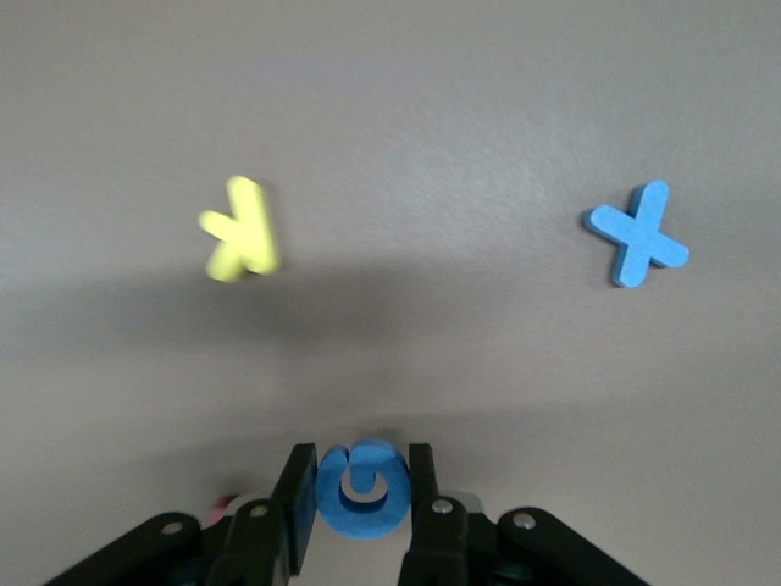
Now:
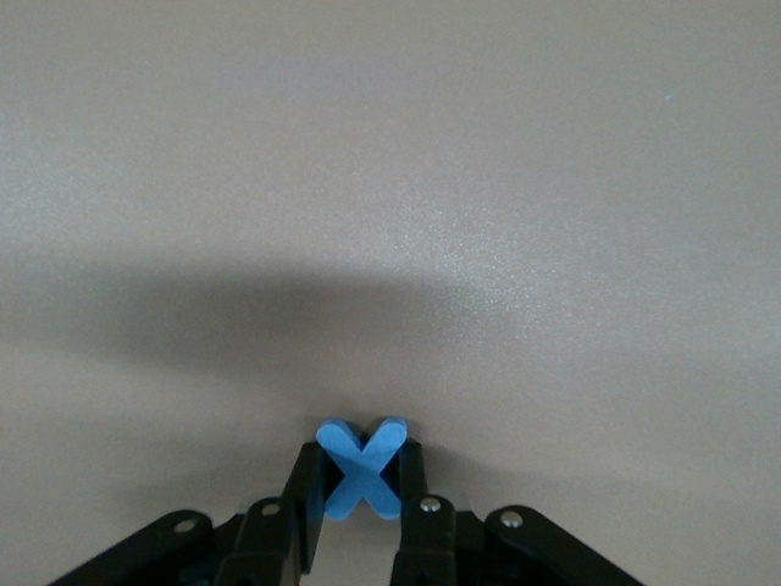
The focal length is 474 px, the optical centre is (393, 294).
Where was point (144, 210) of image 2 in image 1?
[376, 50]
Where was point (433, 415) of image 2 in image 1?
[696, 156]
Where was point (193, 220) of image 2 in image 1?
[423, 44]
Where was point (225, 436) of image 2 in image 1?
[513, 235]
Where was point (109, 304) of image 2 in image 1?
[372, 148]
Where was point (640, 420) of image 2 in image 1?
out of view
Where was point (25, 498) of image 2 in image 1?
[356, 345]
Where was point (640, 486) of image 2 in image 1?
out of view
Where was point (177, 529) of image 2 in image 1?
on the gripper
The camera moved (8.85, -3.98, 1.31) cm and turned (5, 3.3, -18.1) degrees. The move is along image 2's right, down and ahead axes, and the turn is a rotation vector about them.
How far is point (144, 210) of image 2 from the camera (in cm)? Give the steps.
In image 1: (376, 50)
Lens distortion: small
Without the rotation = (376, 50) rotated by (-5, -3.3, 18.1) degrees = (418, 102)
Disparity in x = 418 − 144 = 274 px
Pixels from centre = 418 − 393 = 25 px
Depth = (focal length × move right − pixels from centre × move ahead) / disparity = (474 × 8.85 − 25 × 1.31) / 274 = (4194.9 − 32.75) / 274 = 4162.15 / 274 = 15.2 cm
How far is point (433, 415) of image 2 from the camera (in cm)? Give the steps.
In image 1: (696, 156)
Lens distortion: small
Without the rotation = (696, 156) rotated by (-5, -3.3, 18.1) degrees = (676, 294)
Disparity in x = 676 − 433 = 243 px
Pixels from centre = 676 − 393 = 283 px
Depth = (focal length × move right − pixels from centre × move ahead) / disparity = (474 × 8.85 − 283 × 1.31) / 243 = (4194.9 − 370.73) / 243 = 3824.17 / 243 = 15.7 cm
